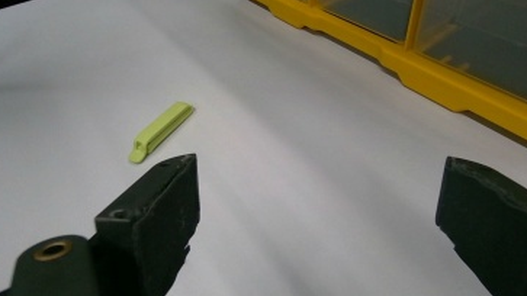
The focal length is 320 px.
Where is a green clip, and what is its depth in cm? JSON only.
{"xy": [151, 137], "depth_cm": 24.1}
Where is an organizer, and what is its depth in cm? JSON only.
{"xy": [482, 37], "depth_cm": 21.1}
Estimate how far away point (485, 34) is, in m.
0.208
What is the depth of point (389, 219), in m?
0.188
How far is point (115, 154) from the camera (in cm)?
24.9
